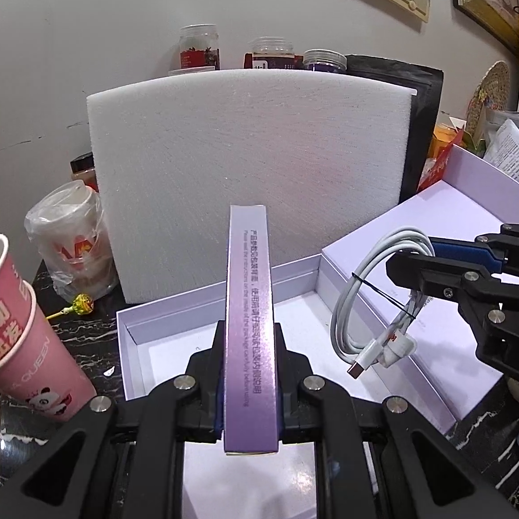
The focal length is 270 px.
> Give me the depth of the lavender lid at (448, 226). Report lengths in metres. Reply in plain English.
Measured from the camera, the lavender lid at (448, 226) is 0.248 metres away.
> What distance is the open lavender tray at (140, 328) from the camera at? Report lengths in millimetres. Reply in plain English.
The estimated depth of the open lavender tray at (140, 328) from the camera is 250 millimetres.
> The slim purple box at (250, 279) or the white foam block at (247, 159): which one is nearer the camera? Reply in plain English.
Between the slim purple box at (250, 279) and the white foam block at (247, 159), the one that comes first in depth is the slim purple box.
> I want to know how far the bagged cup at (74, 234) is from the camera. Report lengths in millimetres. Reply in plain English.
Seen from the camera, the bagged cup at (74, 234) lies at a depth of 256 millimetres.
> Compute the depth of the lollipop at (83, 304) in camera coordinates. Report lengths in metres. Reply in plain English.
Measured from the camera, the lollipop at (83, 304) is 0.283 metres away.
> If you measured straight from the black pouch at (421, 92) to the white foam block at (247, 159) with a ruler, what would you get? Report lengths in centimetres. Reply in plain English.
The black pouch at (421, 92) and the white foam block at (247, 159) are 22.3 centimetres apart.
